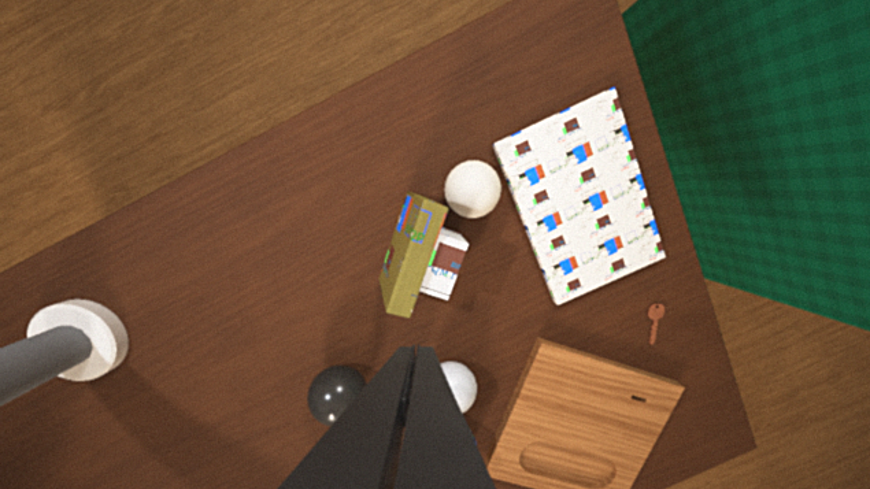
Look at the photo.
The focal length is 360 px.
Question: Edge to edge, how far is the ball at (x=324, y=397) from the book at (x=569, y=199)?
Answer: ~24cm

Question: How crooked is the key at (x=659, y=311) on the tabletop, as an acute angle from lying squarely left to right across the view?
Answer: ~89 deg

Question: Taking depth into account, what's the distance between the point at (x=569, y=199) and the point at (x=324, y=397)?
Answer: ~34cm

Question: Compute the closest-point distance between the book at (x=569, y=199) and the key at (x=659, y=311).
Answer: ~5cm

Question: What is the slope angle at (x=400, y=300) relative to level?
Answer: ~10 deg

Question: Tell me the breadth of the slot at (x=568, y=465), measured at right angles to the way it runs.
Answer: ~5cm

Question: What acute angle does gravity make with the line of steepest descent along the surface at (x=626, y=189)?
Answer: ~90 deg

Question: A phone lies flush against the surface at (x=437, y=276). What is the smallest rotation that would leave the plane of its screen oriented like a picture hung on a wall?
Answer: ~90 deg

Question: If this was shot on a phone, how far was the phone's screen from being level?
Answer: ~9 deg

